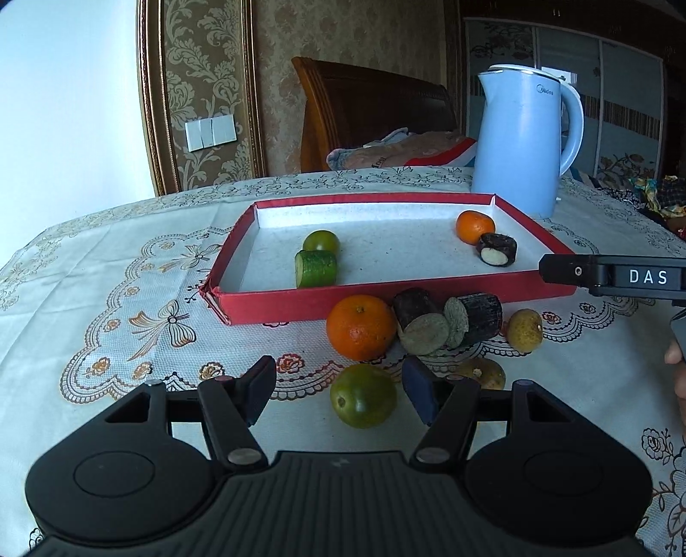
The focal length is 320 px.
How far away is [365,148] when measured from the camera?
1.33 meters

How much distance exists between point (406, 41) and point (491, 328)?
2.22m

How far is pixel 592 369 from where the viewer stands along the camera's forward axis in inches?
6.81

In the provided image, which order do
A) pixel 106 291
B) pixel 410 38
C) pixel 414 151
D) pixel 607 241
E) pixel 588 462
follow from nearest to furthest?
pixel 588 462 → pixel 106 291 → pixel 607 241 → pixel 414 151 → pixel 410 38

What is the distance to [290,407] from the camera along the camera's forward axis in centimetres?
17.2

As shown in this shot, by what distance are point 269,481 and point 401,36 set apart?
7.480 feet

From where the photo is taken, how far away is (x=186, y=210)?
0.46m

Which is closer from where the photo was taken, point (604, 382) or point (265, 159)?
point (604, 382)

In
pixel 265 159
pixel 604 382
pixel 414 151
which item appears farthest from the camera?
pixel 414 151

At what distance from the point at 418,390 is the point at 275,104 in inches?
47.90

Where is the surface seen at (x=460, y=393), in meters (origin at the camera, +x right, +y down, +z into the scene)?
(0.036, 0.032, 0.086)

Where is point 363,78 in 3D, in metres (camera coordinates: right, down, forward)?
(0.116, -0.999, 1.316)

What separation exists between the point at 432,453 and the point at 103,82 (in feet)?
3.19

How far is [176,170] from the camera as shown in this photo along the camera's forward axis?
794mm

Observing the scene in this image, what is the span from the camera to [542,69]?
2326 mm

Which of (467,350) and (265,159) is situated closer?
(467,350)

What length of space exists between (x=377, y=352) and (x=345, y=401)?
0.05 metres

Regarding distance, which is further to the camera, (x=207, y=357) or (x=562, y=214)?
(x=562, y=214)

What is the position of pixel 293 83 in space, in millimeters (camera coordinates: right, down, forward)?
(-181, -802, 1090)

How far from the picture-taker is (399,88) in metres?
1.60

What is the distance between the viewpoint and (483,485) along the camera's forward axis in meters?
0.05

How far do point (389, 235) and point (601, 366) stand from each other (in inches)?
9.96

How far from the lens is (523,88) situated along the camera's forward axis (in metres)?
0.34
